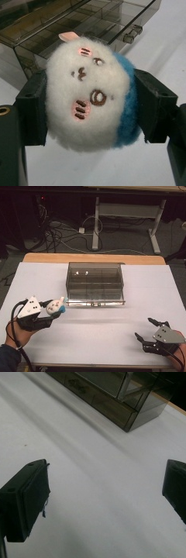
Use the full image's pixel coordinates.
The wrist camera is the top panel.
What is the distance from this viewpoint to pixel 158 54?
1.035ft

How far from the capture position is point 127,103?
9.5 centimetres

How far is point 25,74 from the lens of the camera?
0.680 feet

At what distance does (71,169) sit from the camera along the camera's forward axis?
0.614 ft

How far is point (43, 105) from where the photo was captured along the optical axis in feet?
0.28

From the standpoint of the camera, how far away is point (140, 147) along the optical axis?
0.659ft

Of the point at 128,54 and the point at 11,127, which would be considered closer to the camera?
the point at 11,127

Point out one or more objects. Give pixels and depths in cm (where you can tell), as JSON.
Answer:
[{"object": "smoky clear plastic box", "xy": [45, 31]}, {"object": "round white plush toy", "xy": [89, 93], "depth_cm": 9.1}]

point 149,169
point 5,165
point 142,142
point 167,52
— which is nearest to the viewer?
point 5,165

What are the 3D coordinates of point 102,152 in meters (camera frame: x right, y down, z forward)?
(0.011, 0.070, 0.200)

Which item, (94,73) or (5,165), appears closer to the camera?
(5,165)

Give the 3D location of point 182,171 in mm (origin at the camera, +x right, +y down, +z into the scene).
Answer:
(37, 32, 72)

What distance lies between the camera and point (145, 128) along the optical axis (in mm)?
91

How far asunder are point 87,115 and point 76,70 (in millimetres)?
25

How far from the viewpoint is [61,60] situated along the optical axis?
9.6 cm

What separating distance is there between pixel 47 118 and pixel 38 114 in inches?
0.59

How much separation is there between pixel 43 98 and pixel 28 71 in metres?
0.14

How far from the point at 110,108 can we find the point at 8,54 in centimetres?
16.0
